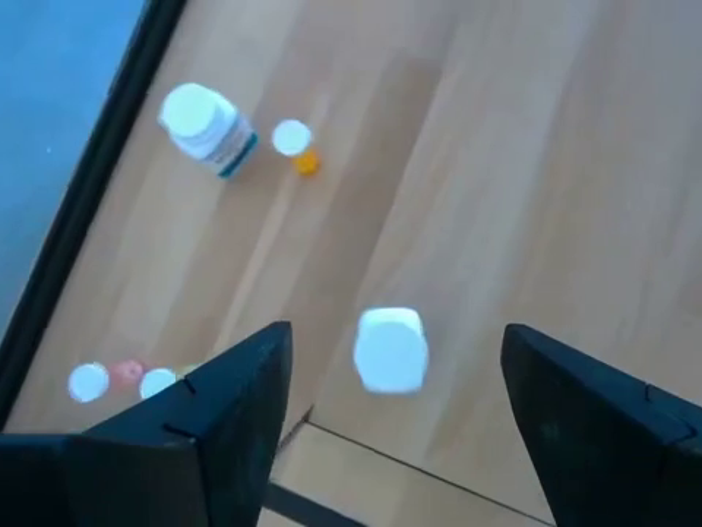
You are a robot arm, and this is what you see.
<question>If I tell someone standing where the camera is to look left of the white medicine bottle near (209, 129) to find the white cap near (391, 349), is that correct advice?</question>
<answer>No</answer>
<question>If the white cap near (391, 349) were mistakenly moved to exactly where the white medicine bottle near (209, 129) is, would it shift to the right or left?</question>
<answer>Left</answer>
